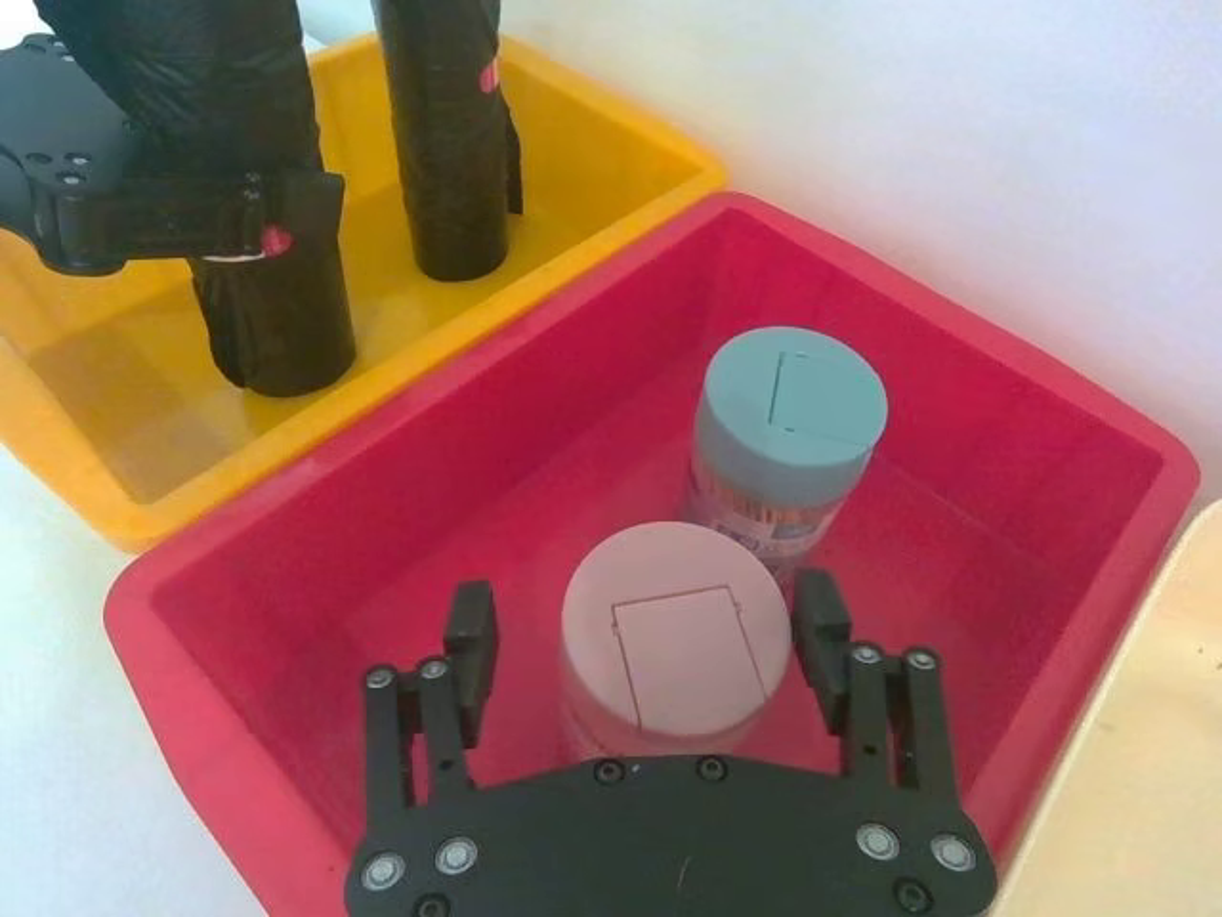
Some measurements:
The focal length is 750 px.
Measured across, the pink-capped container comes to 1.9 inches.
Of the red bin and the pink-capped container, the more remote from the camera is the red bin.
